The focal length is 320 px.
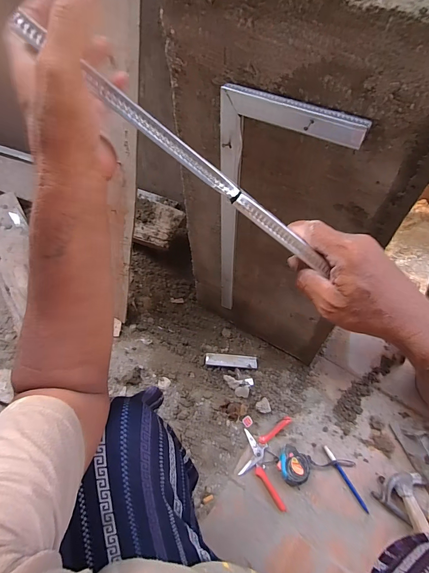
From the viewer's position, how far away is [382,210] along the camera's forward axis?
1.386 ft

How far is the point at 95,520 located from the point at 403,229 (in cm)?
123.3

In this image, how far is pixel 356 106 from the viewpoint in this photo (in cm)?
35.1

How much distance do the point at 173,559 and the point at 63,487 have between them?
0.216m

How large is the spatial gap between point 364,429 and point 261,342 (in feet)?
1.078

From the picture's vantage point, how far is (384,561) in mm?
441

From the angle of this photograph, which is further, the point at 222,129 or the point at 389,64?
the point at 222,129

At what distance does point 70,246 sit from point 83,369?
0.433ft

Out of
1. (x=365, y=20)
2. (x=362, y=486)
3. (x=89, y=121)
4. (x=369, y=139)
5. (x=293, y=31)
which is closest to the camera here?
(x=89, y=121)

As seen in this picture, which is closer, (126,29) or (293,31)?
(293,31)

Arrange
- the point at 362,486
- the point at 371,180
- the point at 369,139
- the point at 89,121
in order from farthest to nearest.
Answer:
the point at 362,486 > the point at 371,180 > the point at 369,139 > the point at 89,121

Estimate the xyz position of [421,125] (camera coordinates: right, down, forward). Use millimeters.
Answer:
(213, -166, 330)

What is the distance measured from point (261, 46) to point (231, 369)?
69.6 cm

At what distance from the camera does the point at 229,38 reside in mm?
362

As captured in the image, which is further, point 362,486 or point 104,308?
point 362,486

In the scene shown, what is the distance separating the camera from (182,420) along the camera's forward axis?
0.765 meters

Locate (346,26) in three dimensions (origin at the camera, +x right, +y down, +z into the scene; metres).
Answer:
(0.125, -0.246, 0.304)

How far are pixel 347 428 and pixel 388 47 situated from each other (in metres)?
0.782

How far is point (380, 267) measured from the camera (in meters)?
0.278

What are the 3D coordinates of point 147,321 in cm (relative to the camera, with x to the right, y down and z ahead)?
(-18.2, 9.4, 86.5)

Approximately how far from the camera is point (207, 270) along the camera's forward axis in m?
0.783

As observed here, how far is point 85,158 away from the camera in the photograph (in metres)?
0.255

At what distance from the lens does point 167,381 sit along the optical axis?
79.8 cm
